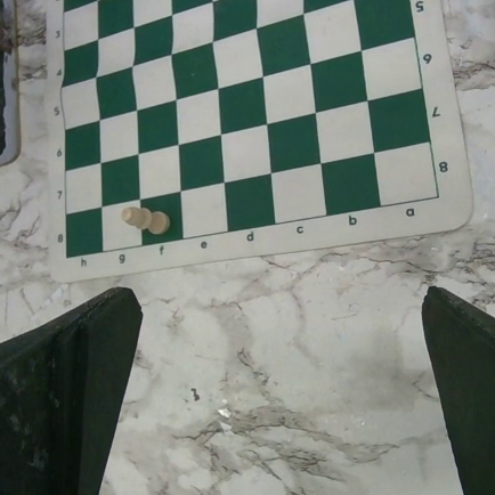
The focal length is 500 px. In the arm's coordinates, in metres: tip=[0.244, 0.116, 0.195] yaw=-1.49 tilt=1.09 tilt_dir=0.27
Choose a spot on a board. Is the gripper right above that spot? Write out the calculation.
Board: at (254, 115)
Going straight down, the gripper lands at: (384, 313)
Gap right in the image ~ -0.088 m
Gap up in the image ~ 0.144 m
Image right, in the arm's axes = (cos(yaw), sin(yaw)) = (cos(-1.49), sin(-1.49)) = (0.081, -0.997)
Image up, in the arm's axes = (-sin(yaw), cos(yaw)) = (0.997, 0.081)
Move = gap right * image right + gap up * image up = -0.088 * (0.081, -0.997) + 0.144 * (0.997, 0.081) = (0.136, 0.099) m
New position = tip + move = (0.244, 0.116) + (0.136, 0.099) = (0.380, 0.215) m
Distance to move = sqrt(0.136**2 + 0.099**2) = 0.168 m
Lined up (within 0.02 m)? 0.168 >= 0.02, so no
